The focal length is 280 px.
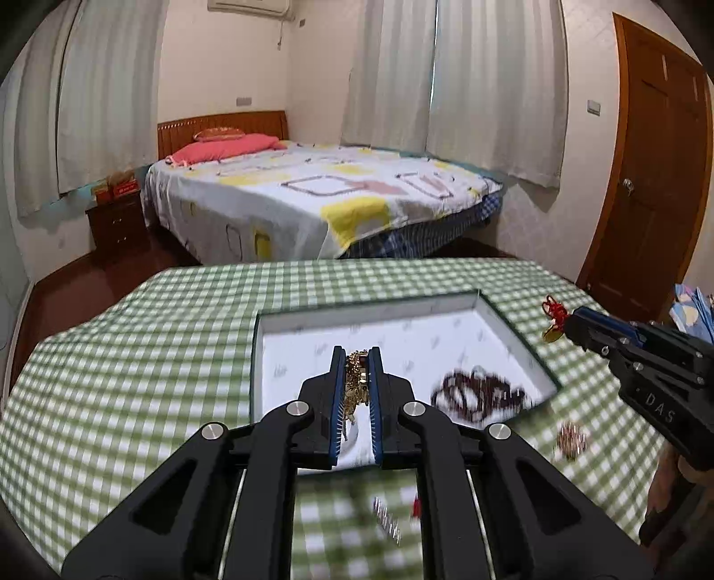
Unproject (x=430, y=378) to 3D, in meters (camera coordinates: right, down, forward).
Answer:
(0.086, 0.106, 0.304)

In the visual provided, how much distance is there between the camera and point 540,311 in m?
0.426

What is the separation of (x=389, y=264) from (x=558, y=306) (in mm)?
431

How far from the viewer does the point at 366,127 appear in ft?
6.227

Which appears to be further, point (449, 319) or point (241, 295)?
point (241, 295)

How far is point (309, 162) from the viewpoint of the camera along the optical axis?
1.260 meters

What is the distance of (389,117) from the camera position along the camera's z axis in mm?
1727

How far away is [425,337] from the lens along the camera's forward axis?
1.193 feet

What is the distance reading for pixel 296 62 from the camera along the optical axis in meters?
2.085

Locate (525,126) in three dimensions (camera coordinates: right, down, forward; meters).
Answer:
(0.996, -0.960, 1.196)

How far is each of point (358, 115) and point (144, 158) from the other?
1765 mm

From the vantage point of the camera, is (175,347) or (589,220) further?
(589,220)

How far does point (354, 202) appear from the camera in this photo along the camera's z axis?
654 mm

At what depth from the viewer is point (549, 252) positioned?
1495mm

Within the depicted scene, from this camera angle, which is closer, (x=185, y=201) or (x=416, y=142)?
(x=185, y=201)

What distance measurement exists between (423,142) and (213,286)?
178.0 centimetres

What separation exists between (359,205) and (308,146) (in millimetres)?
2022
